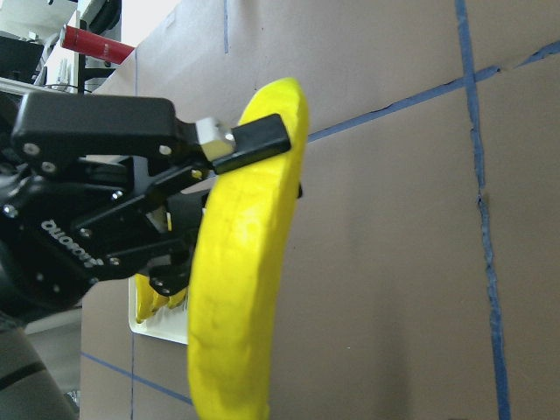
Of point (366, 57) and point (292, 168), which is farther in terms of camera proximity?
point (366, 57)

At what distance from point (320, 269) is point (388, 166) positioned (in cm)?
15.4

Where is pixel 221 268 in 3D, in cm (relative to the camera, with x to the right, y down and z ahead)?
(-2.8, 2.8, 19.3)

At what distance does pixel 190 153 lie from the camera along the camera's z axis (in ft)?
0.671

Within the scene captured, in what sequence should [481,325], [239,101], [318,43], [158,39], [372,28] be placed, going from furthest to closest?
[158,39] → [239,101] → [318,43] → [372,28] → [481,325]

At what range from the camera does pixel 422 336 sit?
39.9 centimetres

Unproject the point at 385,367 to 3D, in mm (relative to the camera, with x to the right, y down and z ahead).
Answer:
(110, 169, 428)

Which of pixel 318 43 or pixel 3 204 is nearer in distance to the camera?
pixel 3 204

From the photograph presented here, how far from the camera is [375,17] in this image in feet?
1.533

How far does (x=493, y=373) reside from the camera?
1.139 ft

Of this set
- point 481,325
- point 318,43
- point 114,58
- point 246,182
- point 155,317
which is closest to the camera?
point 246,182

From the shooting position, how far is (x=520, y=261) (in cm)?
33.8

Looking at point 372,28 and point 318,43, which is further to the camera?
point 318,43

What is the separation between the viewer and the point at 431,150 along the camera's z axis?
405mm

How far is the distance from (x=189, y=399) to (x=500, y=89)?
0.680 m

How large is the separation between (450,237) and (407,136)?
0.116 m

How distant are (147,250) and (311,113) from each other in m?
0.357

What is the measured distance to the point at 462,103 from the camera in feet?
1.259

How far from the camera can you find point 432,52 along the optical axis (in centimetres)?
41.1

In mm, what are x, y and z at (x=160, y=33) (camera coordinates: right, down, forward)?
(-275, -400, 924)

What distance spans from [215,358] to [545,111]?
1.055 feet

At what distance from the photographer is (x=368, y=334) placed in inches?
17.57

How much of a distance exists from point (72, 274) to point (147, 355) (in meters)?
0.692
